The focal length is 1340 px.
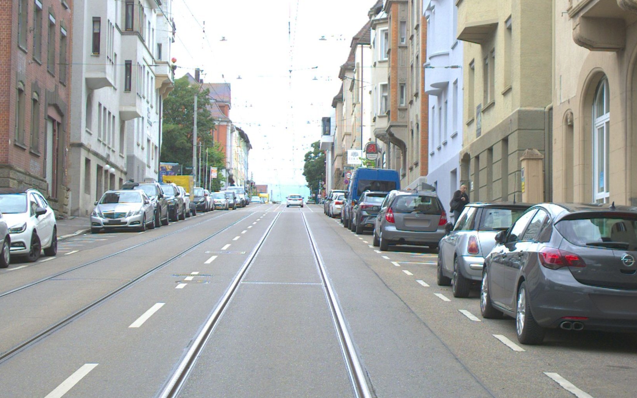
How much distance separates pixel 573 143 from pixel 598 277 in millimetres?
16354

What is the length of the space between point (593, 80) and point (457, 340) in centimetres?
1438

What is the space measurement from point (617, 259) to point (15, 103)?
33272 mm

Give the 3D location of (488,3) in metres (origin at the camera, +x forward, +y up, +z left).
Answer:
(38.56, 5.57, -4.88)

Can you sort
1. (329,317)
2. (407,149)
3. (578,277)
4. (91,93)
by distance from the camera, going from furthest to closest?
(407,149) > (91,93) > (329,317) > (578,277)

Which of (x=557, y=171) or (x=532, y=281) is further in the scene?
(x=557, y=171)

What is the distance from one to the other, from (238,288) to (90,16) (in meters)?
40.2

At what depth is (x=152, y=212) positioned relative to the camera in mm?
45559

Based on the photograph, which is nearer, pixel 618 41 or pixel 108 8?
pixel 618 41

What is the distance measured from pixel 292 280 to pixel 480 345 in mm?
9175

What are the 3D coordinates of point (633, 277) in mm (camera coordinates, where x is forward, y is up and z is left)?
(12804, -742, -3005)

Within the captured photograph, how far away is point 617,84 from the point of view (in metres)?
26.3

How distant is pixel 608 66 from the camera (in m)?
25.6

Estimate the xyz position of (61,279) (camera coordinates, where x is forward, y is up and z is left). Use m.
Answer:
(21.69, -1.30, 4.18)

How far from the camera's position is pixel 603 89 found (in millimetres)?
26720

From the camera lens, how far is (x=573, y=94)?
94.6 ft

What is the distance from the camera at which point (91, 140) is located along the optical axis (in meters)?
58.4

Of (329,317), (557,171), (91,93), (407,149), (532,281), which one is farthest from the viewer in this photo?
(407,149)

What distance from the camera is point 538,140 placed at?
34.1 m

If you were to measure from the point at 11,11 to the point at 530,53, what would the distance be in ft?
59.3

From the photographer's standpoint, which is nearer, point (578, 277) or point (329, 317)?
point (578, 277)

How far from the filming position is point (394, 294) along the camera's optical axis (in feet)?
65.2

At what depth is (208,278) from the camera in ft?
73.2
